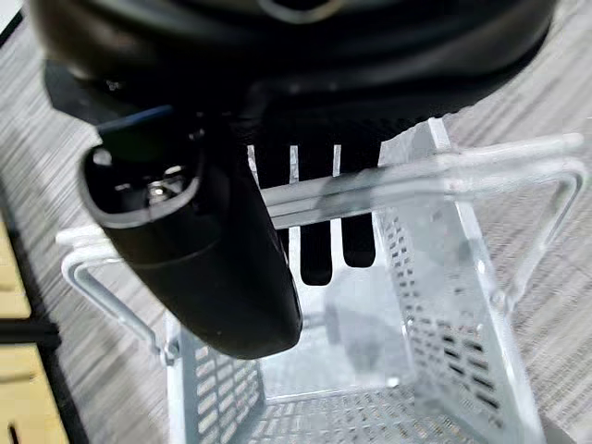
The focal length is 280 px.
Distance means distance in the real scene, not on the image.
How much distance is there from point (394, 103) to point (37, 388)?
1083 mm

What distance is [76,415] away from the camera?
0.77 m

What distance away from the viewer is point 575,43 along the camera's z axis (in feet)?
1.97

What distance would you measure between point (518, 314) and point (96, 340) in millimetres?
1101

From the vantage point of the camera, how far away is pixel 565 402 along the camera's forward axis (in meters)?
0.45

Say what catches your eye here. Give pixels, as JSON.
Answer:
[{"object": "handle", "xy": [417, 181]}]

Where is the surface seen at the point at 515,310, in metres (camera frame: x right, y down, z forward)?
(0.406, 0.148, 0.512)

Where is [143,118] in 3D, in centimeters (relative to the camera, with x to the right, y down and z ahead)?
(-2.9, -2.1, 5.3)

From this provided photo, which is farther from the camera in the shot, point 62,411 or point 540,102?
point 62,411

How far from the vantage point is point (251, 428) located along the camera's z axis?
0.974 feet

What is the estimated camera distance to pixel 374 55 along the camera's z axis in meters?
0.06

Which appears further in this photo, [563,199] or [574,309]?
[574,309]

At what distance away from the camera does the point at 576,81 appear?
577mm

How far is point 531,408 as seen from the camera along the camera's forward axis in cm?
18.5

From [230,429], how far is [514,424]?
237mm

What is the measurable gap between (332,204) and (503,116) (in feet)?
2.33

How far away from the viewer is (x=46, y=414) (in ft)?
2.30

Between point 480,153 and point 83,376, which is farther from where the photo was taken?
point 83,376
